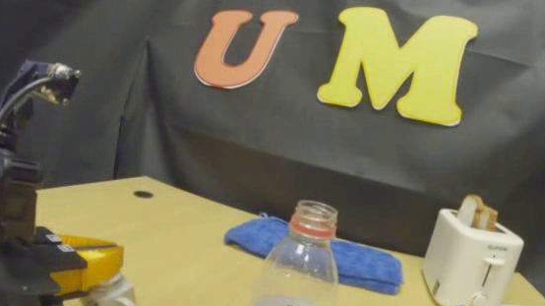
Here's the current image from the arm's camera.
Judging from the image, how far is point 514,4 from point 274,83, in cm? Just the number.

67.5

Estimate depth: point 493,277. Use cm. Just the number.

36.0

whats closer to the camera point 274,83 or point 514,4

point 514,4

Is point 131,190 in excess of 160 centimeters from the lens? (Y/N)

N

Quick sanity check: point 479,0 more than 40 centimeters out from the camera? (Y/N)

Y

